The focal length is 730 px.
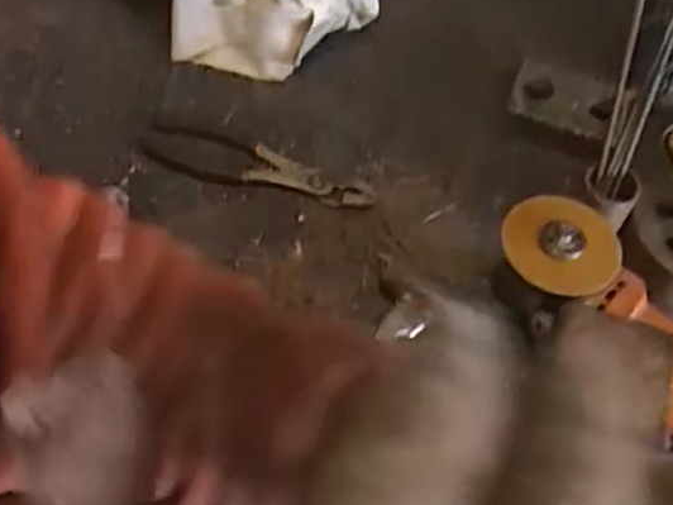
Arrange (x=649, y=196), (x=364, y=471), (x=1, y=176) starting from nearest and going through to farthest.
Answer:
(x=364, y=471) → (x=1, y=176) → (x=649, y=196)

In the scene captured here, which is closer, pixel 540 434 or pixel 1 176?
pixel 540 434

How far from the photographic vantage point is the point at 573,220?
19.16 inches

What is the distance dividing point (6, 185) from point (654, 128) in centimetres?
57.5

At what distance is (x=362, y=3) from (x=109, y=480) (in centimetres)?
55.2

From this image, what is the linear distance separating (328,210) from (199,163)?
4.37 inches

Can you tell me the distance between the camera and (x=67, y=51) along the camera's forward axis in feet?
2.27

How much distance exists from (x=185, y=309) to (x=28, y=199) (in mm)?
69

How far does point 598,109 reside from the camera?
640 millimetres

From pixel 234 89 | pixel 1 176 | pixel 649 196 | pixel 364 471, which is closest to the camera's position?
pixel 364 471

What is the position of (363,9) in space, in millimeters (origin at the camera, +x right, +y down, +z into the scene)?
(23, -209, 632)

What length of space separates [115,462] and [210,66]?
0.56 metres

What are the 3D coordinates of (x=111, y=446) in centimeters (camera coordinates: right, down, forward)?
(-4.0, 3.5, 13.0)

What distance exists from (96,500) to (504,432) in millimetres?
75

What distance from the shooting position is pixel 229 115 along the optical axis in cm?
61.9

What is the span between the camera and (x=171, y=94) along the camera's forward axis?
626 mm

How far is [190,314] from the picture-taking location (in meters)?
0.25

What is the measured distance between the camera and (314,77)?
64.9 cm

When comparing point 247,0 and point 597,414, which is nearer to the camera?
point 597,414

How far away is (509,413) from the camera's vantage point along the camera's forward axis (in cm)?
13.5

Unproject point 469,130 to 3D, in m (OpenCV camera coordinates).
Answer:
(0.116, -0.106, 0.636)

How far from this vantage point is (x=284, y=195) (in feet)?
1.93

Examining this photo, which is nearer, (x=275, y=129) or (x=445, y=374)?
(x=445, y=374)
